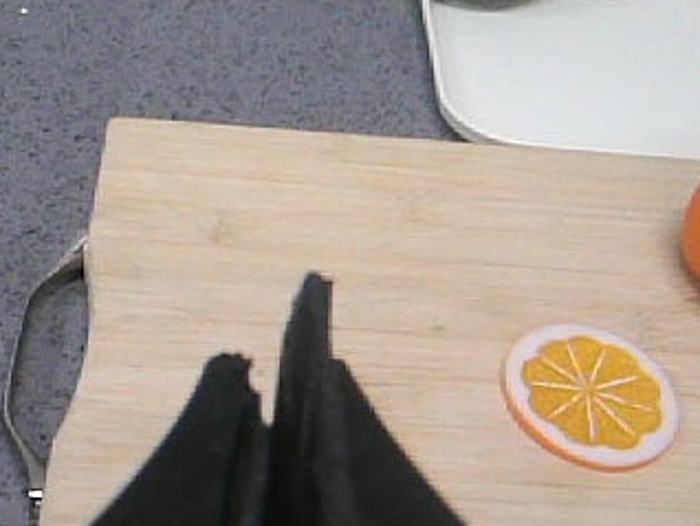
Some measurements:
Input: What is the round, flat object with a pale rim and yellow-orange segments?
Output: A toy orange slice
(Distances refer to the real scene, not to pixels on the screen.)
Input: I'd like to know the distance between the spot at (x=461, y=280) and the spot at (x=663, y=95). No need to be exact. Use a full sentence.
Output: The spot at (x=461, y=280) and the spot at (x=663, y=95) are 192 mm apart.
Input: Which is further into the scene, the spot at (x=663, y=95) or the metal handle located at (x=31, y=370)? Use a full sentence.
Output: Of the spot at (x=663, y=95) and the metal handle located at (x=31, y=370), the one farther from the camera is the spot at (x=663, y=95).
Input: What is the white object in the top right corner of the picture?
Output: A white tray
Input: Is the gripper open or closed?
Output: The gripper looks closed, or very nearly so.
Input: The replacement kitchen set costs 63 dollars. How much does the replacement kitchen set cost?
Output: The replacement kitchen set costs 63 dollars.
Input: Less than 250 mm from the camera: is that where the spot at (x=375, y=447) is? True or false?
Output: true
